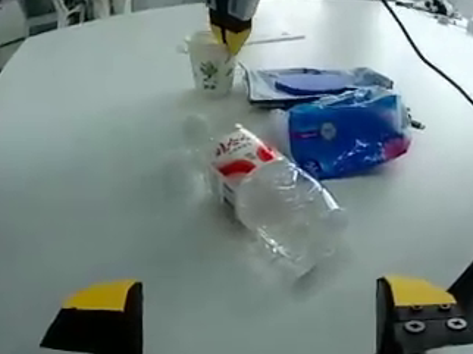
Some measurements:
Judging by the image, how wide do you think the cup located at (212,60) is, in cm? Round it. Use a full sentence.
The real-world width of the cup located at (212,60) is close to 6 cm.

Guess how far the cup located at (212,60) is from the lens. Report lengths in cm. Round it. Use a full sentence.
The range from the camera to the cup located at (212,60) is 39 cm.

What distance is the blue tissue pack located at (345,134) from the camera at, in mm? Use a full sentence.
The blue tissue pack located at (345,134) is at a depth of 312 mm.

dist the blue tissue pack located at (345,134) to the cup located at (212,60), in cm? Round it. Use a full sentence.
Measured in 3D, the distance from the blue tissue pack located at (345,134) to the cup located at (212,60) is 20 cm.

